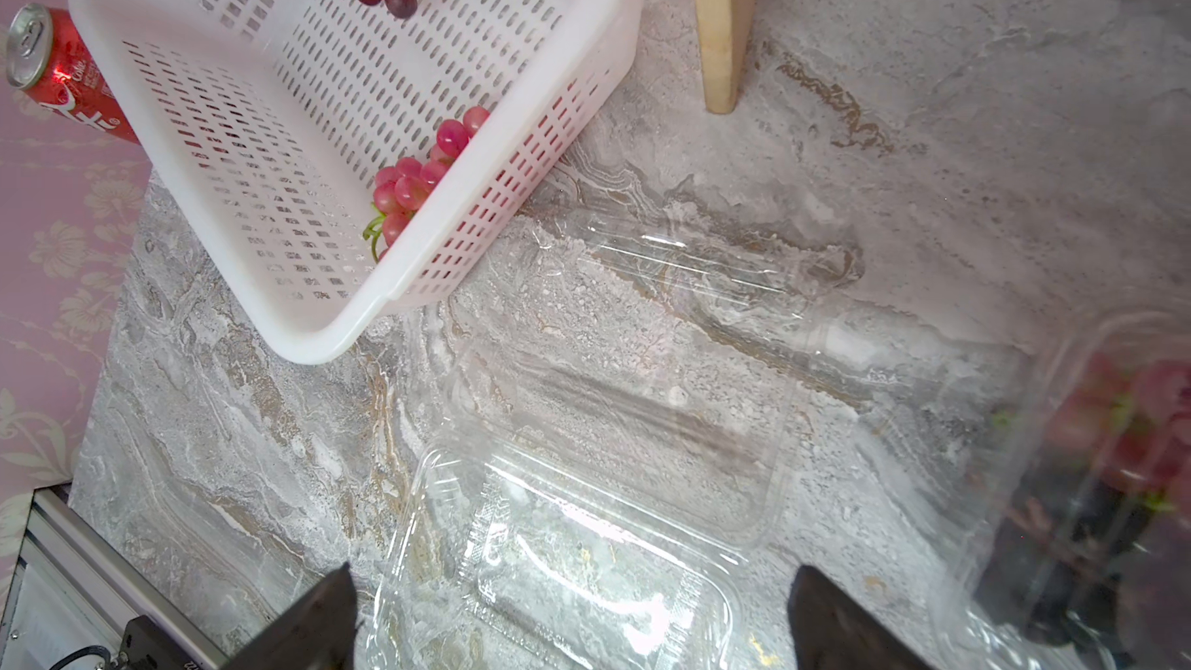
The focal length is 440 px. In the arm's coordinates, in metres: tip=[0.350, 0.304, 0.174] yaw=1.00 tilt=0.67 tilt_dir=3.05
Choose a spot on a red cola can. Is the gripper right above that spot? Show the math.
Red cola can: at (52, 70)
Spot straight below the gripper: (665, 475)
Error right in the picture ≈ -0.369 m
Error up in the picture ≈ 0.232 m
Picture right, in the arm's axes = (cos(yaw), sin(yaw)) = (cos(1.00), sin(1.00)) = (0.540, 0.841)
Picture up, in the arm's axes = (-sin(yaw), cos(yaw)) = (-0.841, 0.540)
Move = error right * picture right + error up * picture up = -0.369 * (0.540, 0.841) + 0.232 * (-0.841, 0.540) = (-0.394, -0.185) m
New position = tip + move = (0.350, 0.304) + (-0.394, -0.185) = (-0.044, 0.119) m
Length of the move = sqrt((-0.394)^2 + (-0.185)^2) = 0.435 m
Lined up (within 0.02 m)? 0.435 >= 0.02, so no
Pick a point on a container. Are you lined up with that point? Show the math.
Container: at (279, 89)
Spot straight below the gripper: (665, 475)
Error right in the picture ≈ -0.307 m
Error up in the picture ≈ 0.274 m
Picture right, in the arm's axes = (cos(yaw), sin(yaw)) = (cos(1.00), sin(1.00)) = (0.540, 0.841)
Picture up, in the arm's axes = (-sin(yaw), cos(yaw)) = (-0.841, 0.540)
Move = error right * picture right + error up * picture up = -0.307 * (0.540, 0.841) + 0.274 * (-0.841, 0.540) = (-0.396, -0.110) m
New position = tip + move = (0.350, 0.304) + (-0.396, -0.110) = (-0.046, 0.194) m
Length of the move = sqrt((-0.396)^2 + (-0.110)^2) = 0.411 m
Lined up (within 0.02 m)? 0.411 >= 0.02, so no
